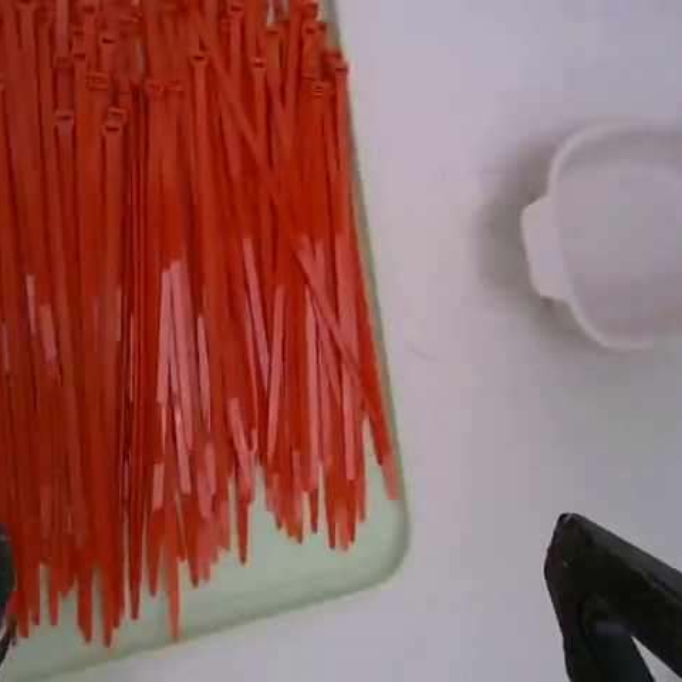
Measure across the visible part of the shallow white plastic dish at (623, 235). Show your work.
Physical size ≈ 14.7 cm
Opposite edges: (622, 124), (622, 348)
Size in the image = 348 - 124 = 224 px
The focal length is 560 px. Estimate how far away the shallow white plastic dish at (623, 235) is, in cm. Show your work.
Distance from the camera = focal length × physical size / size in the image = 560 × 14.7 / 224 = 36.8 cm
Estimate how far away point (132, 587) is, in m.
0.285
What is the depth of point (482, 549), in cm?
35.1
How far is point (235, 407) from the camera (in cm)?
30.0
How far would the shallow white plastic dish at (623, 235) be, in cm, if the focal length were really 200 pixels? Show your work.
Distance from the camera = focal length × physical size / size in the image = 200 × 14.7 / 224 = 13.1 cm
